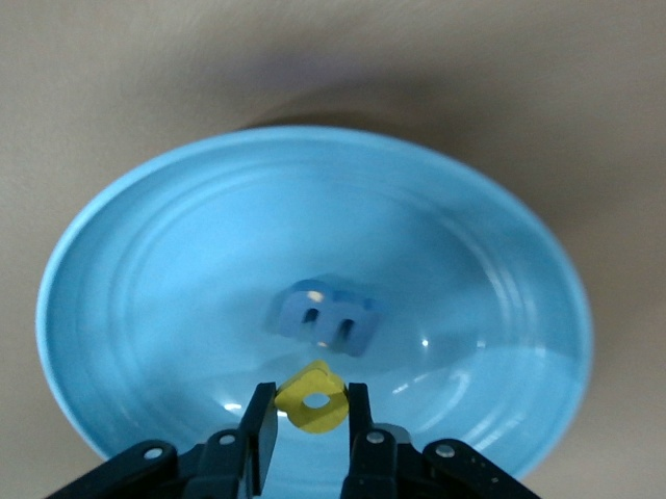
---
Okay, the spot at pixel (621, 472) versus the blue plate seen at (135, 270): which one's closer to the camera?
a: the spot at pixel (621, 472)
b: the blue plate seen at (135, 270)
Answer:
b
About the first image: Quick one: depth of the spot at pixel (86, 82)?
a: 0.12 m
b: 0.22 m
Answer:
a
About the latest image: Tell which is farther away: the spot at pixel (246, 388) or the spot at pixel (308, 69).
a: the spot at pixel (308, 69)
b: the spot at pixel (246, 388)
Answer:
b
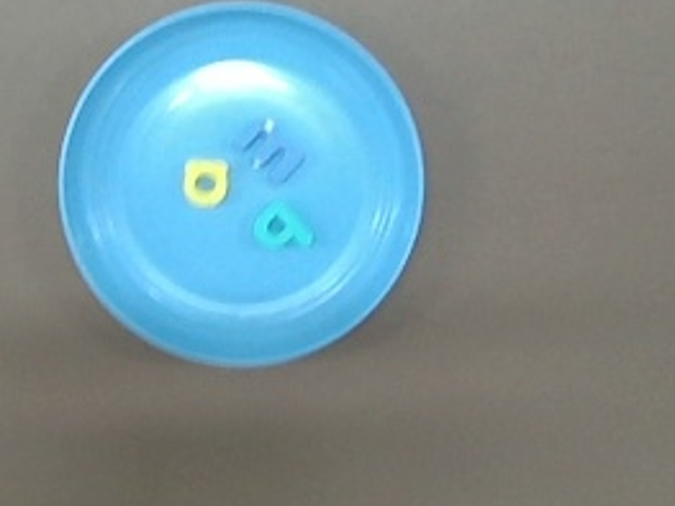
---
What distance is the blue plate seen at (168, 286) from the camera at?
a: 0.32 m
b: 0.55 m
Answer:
b
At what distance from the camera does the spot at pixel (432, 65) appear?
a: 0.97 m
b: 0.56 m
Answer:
b
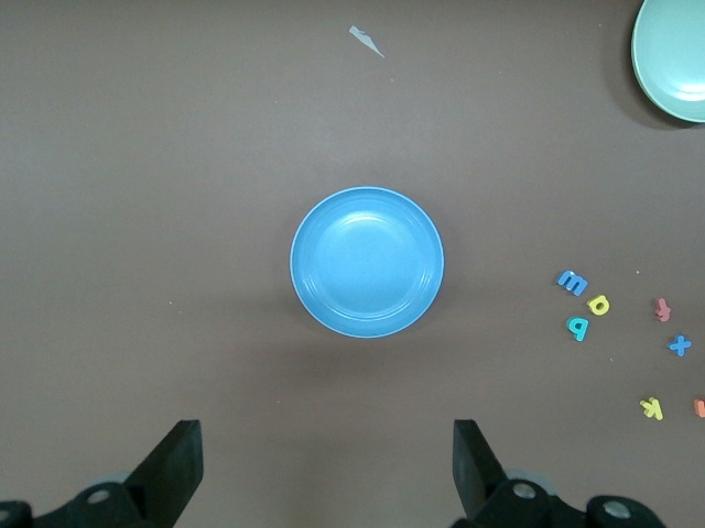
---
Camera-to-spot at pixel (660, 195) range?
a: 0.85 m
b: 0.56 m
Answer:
b
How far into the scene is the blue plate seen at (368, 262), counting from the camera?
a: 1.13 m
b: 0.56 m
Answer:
b
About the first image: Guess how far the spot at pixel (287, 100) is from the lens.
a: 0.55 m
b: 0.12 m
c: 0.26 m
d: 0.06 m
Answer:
b
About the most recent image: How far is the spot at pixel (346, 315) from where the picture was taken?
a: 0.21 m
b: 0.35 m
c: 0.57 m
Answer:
c
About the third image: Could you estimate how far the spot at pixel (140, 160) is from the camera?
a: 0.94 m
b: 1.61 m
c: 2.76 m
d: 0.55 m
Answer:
d
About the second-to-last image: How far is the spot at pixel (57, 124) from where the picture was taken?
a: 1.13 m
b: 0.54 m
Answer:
b
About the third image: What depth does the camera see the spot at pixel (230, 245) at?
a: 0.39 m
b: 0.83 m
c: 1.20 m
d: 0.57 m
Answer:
d
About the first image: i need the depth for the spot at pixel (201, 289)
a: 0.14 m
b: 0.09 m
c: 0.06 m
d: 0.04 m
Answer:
a
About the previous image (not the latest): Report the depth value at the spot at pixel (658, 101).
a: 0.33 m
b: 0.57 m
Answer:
b
